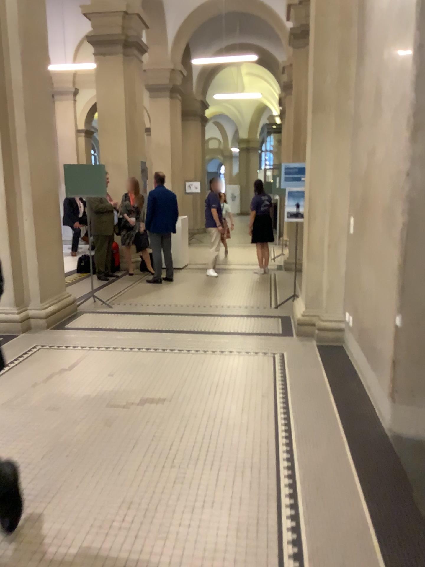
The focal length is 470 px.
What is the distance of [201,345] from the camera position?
4.55 m

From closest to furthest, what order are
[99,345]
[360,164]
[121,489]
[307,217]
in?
1. [121,489]
2. [360,164]
3. [99,345]
4. [307,217]

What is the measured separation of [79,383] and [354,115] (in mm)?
3142

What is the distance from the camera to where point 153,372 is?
12.7 feet

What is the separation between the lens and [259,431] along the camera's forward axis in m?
2.87

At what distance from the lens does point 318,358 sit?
13.5ft

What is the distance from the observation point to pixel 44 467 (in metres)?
2.54

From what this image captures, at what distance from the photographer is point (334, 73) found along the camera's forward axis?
4.30 metres

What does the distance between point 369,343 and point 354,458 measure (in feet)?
3.50

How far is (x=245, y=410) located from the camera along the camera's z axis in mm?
3164

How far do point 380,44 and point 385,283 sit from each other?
1694 mm

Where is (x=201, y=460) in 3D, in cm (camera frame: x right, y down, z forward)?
(-6, 101, 258)

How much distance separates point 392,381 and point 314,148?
263 cm

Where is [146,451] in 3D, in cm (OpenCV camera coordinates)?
(-37, 100, 268)

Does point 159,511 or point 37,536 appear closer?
point 37,536

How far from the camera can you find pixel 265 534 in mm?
2035

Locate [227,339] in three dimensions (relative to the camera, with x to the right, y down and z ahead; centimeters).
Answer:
(17, 62, 473)

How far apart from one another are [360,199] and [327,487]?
2.42 meters

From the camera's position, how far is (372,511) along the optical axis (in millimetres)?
2164

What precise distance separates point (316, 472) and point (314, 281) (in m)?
2.57

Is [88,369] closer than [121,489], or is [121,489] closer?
[121,489]

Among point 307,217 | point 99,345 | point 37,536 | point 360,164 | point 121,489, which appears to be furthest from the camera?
point 307,217

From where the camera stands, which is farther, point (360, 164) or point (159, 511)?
point (360, 164)
